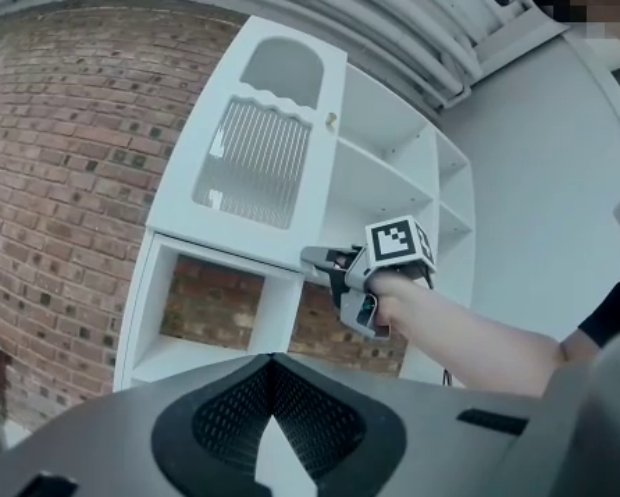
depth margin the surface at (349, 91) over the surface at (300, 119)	219 mm
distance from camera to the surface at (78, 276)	395 mm
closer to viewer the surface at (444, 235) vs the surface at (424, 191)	The surface at (424, 191)
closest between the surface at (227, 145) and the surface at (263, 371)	The surface at (263, 371)
